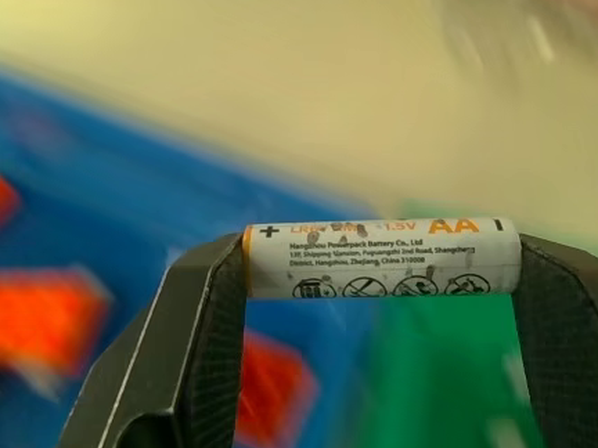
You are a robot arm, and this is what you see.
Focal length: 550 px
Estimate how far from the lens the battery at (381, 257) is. 94 millimeters.
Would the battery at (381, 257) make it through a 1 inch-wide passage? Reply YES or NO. YES.
